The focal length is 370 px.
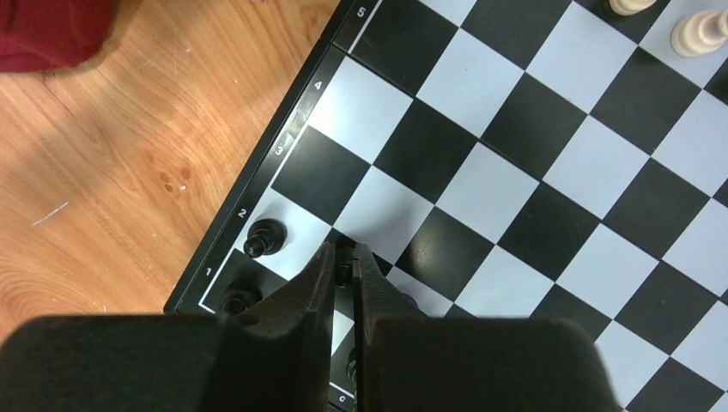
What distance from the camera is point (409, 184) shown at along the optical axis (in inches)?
6.15

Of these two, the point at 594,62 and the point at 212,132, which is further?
the point at 212,132

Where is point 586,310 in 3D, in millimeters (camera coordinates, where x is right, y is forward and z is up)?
(100, 162, -47)

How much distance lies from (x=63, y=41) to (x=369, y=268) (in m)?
0.158

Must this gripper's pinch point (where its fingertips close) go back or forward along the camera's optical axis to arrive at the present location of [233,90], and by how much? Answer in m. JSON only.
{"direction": "forward", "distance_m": 0.020}

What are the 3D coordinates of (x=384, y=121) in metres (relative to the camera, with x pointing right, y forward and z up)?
(0.010, 0.153, 0.034)

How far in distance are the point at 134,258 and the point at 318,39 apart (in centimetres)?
13.9

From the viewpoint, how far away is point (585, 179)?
0.502 feet

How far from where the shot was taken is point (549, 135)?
0.151 m

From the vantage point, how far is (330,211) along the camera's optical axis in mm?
159

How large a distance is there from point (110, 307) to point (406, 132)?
0.566ft

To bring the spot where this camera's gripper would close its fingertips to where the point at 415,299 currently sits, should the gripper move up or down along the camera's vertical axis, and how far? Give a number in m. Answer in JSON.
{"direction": "down", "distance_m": 0.023}

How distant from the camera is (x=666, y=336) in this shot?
16.2 centimetres

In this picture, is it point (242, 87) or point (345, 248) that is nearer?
point (345, 248)

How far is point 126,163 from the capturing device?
0.578 ft

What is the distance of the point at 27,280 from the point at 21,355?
21.1cm

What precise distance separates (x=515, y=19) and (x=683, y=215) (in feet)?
0.356

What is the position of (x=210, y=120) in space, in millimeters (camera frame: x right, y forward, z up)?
(-70, 172, 39)

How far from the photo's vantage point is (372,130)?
0.154m

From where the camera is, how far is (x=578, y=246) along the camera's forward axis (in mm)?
157

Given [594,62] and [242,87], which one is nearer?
[594,62]

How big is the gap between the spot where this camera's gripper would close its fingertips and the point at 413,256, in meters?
0.031

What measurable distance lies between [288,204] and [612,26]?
0.149 m

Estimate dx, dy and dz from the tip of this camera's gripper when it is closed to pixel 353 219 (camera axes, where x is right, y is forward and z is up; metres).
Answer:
(0.003, 0.010, 0.013)

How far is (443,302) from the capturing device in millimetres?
163
